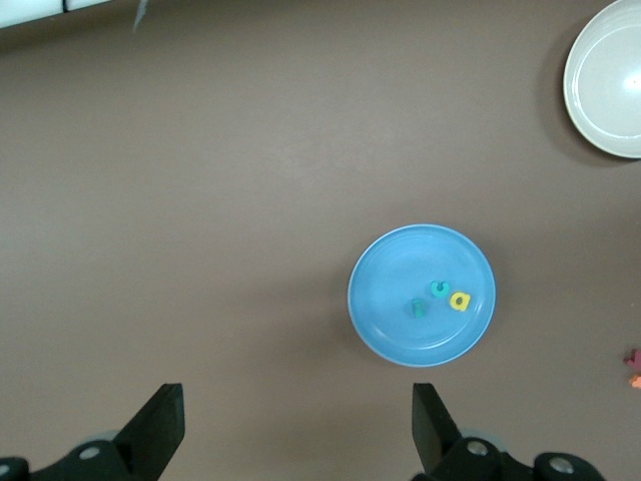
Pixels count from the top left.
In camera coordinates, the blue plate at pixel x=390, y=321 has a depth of 55 cm.
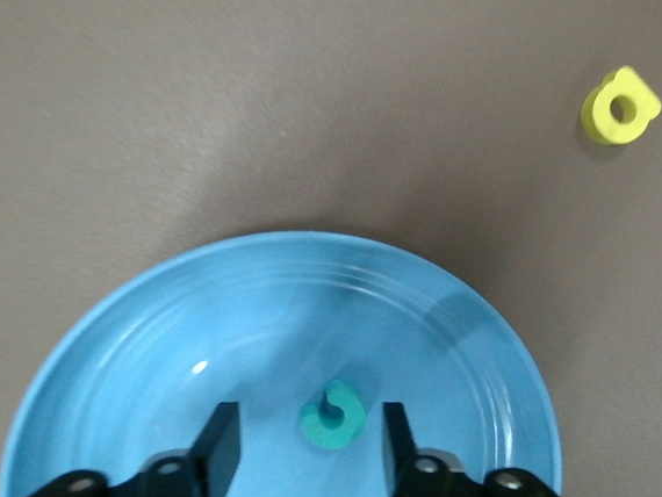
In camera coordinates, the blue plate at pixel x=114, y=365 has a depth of 16 cm.
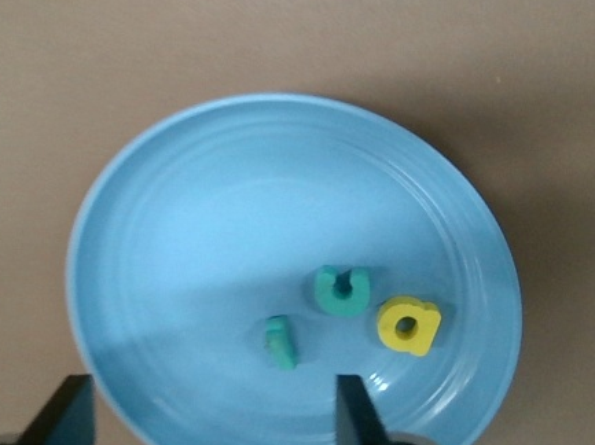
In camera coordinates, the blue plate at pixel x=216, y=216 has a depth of 24 cm.
